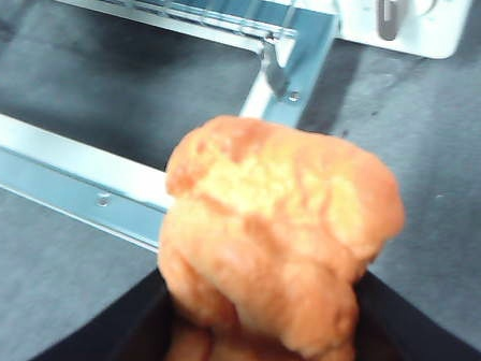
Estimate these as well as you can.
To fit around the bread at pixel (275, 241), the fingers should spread 0.043 m.
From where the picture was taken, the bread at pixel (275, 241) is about 0.097 m away.
